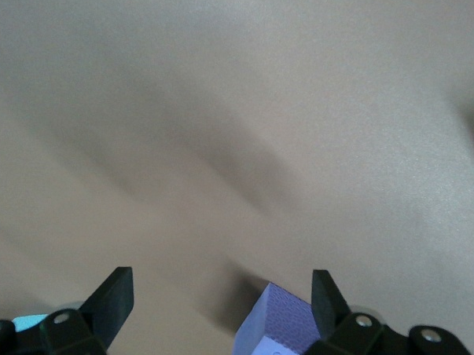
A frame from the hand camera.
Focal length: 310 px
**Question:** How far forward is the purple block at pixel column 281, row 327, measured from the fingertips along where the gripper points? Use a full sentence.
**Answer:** The gripper's remaining advance to be level with the purple block at pixel column 281, row 327 is 3.8 cm.

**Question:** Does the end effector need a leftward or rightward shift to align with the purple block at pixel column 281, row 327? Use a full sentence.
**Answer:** To grasp the purple block at pixel column 281, row 327, the jaws have to slide right.

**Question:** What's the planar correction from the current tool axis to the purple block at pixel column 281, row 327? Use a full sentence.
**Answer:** To line the gripper up with the purple block at pixel column 281, row 327 in its own frame, it should move 3.7 cm to the right and 4.8 cm down.

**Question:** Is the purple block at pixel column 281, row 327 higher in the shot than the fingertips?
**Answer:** No.

